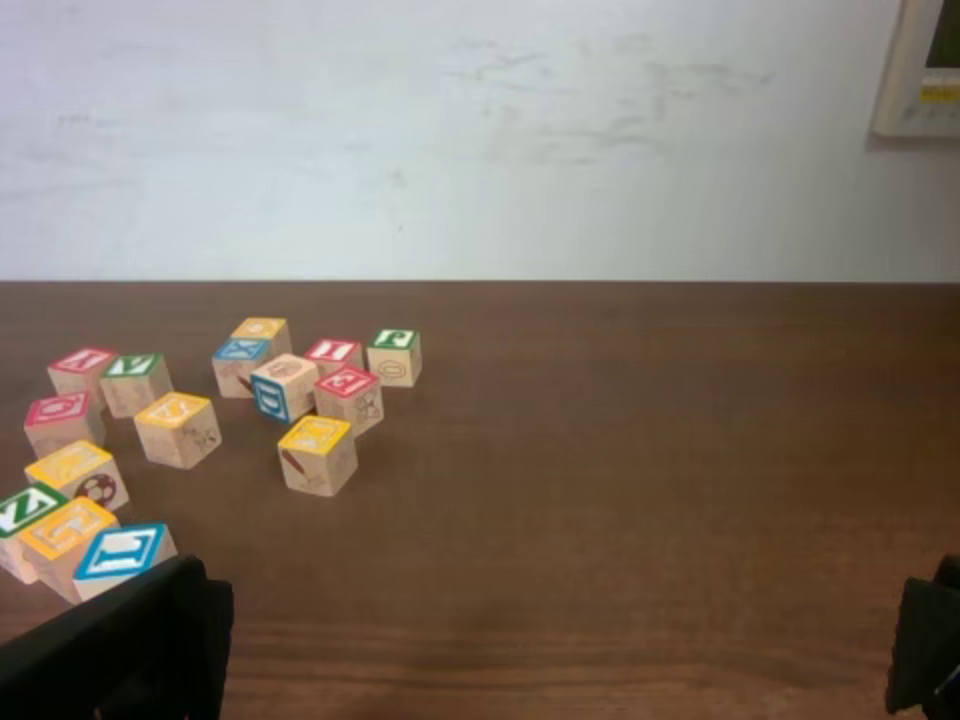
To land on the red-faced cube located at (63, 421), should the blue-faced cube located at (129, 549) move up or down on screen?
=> Up.
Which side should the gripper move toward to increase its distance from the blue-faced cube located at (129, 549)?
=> Right.
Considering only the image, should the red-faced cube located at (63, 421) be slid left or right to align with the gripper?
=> Right.
